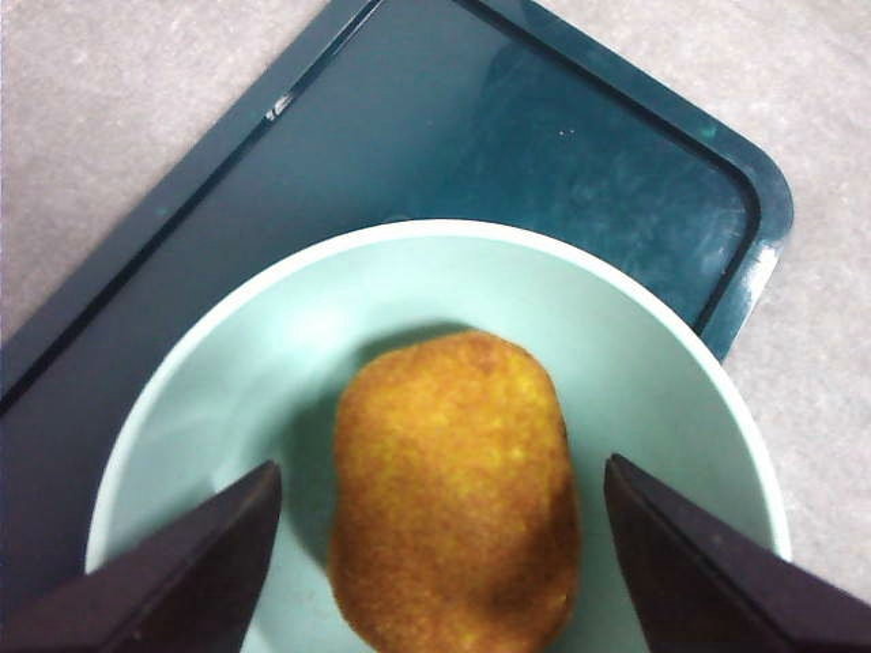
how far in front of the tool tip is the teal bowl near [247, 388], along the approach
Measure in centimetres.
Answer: 1.4 cm
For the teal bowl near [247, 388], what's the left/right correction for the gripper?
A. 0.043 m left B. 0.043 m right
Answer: A
